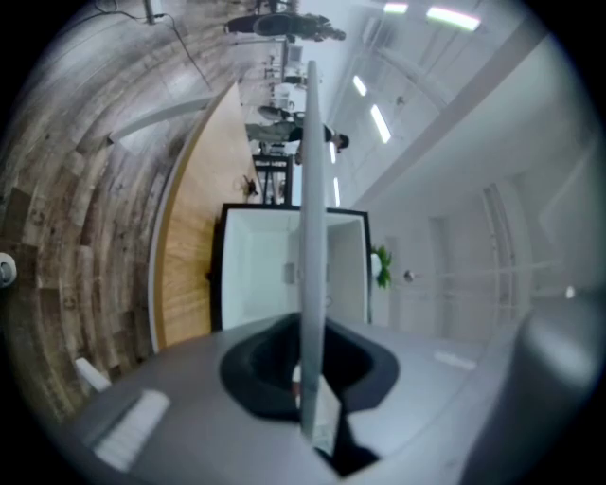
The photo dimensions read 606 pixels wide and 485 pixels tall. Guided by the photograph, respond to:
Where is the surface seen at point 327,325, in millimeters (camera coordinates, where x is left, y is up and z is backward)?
(-14, -52, -81)

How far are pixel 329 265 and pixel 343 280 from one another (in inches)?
3.93

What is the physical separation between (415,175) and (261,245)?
1653mm

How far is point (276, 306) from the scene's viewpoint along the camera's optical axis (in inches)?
21.09

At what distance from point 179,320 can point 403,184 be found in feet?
6.539

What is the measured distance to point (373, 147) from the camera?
2.778 metres

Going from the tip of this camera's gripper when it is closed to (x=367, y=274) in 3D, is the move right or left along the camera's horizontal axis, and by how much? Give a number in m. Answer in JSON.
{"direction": "right", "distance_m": 0.186}

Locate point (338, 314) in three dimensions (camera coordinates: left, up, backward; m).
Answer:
(-0.136, -0.289, -0.523)

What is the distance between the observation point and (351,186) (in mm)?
3838

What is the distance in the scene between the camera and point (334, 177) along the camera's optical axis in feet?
15.422

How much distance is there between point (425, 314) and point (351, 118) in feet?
17.377

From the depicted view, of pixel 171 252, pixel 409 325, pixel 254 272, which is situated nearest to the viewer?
pixel 171 252

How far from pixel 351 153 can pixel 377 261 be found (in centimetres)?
427.3

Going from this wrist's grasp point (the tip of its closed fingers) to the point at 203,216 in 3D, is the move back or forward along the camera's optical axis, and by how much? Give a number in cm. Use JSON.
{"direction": "forward", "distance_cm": 20.5}

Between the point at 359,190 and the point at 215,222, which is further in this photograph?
the point at 359,190

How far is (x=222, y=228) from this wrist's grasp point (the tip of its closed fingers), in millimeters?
364

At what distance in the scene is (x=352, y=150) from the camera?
361.1 centimetres

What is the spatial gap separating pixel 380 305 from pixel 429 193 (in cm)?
297.2

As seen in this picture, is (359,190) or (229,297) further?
(359,190)

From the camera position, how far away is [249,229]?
0.536 meters

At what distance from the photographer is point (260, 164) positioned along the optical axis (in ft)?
4.247

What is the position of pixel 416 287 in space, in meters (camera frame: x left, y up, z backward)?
(-2.224, -0.917, -2.343)

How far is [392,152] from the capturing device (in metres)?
2.267

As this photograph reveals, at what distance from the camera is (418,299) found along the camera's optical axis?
223.8 cm

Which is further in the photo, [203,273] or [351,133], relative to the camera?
[351,133]

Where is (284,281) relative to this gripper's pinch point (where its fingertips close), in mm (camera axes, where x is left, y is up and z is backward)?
(87, -110, -450)

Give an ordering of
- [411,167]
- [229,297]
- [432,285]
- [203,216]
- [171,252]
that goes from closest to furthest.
1. [171,252]
2. [203,216]
3. [229,297]
4. [411,167]
5. [432,285]
